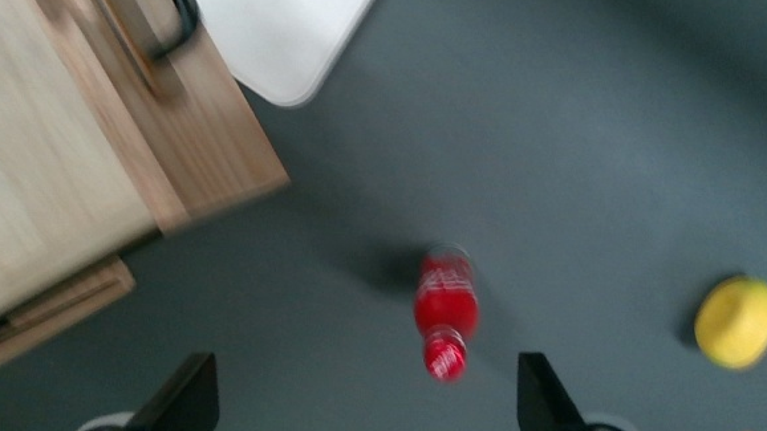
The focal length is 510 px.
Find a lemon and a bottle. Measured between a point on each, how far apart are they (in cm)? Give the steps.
Lemon: at (737, 321), depth ≈ 45.4 cm
Bottle: at (443, 314), depth ≈ 37.8 cm
Difference in the image plane ≈ 27.2 cm
Depth difference = 45.4 − 37.8 = 7.6 cm
Distance = √(difference in the image plane² + depth difference²) = √(27.2² + 7.6²) = 28.2 cm
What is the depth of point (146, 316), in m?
0.568
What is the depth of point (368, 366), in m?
0.548
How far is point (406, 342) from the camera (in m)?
0.539
